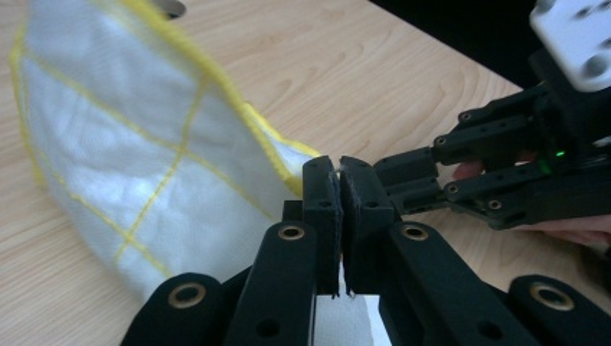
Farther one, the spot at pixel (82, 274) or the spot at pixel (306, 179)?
spot at pixel (82, 274)
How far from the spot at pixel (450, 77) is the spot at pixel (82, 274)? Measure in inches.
14.6
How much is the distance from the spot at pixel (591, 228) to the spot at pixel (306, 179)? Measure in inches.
6.8
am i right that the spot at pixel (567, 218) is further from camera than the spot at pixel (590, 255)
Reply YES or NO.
NO.
